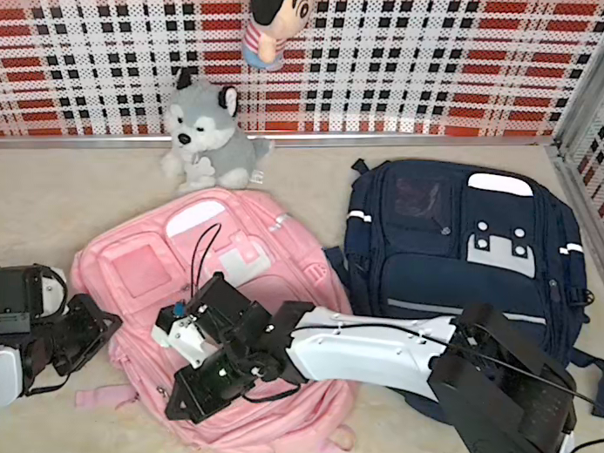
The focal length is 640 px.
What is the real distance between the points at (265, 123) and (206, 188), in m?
0.259
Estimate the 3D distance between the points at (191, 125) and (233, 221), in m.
0.170
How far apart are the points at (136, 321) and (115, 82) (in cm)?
49.3
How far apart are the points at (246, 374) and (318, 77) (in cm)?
64.0
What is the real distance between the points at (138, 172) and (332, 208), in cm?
36.2
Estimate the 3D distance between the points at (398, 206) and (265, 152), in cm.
26.2
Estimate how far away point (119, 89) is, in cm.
121.2
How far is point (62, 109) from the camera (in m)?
1.240
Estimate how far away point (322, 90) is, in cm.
122.6
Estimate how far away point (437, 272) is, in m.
1.006
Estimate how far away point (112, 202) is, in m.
1.143
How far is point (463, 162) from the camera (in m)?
1.187
